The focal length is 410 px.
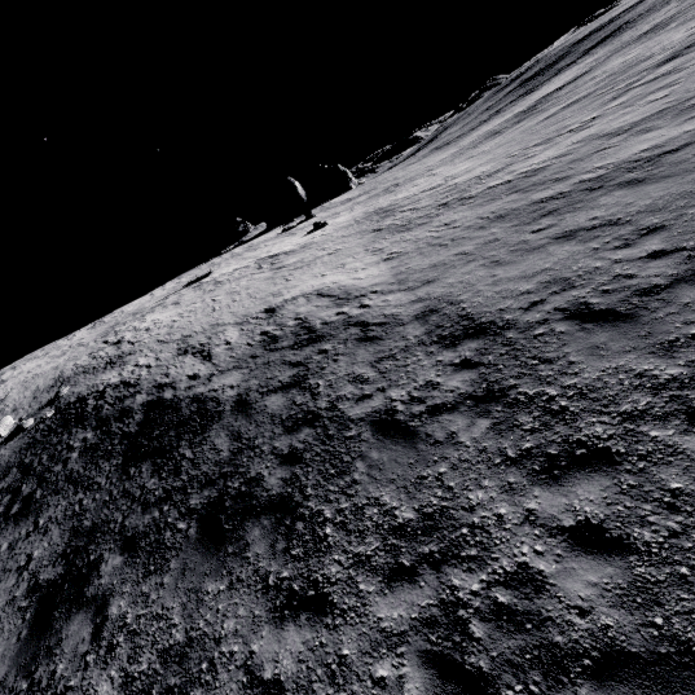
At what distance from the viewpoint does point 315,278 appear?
63.4 ft

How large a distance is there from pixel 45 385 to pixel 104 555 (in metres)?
17.6

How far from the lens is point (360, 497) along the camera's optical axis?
22.7 ft

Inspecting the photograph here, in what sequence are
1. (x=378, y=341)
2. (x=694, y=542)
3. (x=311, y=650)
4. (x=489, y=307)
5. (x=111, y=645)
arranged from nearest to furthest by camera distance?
(x=694, y=542) < (x=311, y=650) < (x=111, y=645) < (x=489, y=307) < (x=378, y=341)

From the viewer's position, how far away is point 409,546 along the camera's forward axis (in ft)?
18.5

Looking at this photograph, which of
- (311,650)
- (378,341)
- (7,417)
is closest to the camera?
(311,650)

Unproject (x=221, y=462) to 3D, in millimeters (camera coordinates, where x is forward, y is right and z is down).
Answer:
(10240, -2999, 2748)

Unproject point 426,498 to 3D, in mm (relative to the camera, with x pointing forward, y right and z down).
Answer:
(6119, 1165, 2199)

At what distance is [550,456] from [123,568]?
8.61 meters

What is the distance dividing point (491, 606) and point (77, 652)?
7.51 meters

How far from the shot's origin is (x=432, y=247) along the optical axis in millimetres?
15206

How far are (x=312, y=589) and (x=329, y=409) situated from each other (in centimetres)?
398

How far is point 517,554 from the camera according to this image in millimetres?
4748

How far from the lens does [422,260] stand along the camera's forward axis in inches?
572

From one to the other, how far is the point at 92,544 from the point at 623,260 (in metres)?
13.3

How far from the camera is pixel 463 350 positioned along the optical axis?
28.3 ft

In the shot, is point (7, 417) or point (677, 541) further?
point (7, 417)

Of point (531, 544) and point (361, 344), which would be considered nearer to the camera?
point (531, 544)

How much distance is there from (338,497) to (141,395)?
12.1 metres

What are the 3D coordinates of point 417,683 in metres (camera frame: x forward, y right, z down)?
(4.33, 0.72, 3.39)

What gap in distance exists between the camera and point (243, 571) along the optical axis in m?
7.10

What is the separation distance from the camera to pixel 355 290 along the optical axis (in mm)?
15478

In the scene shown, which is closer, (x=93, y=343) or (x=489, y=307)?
(x=489, y=307)
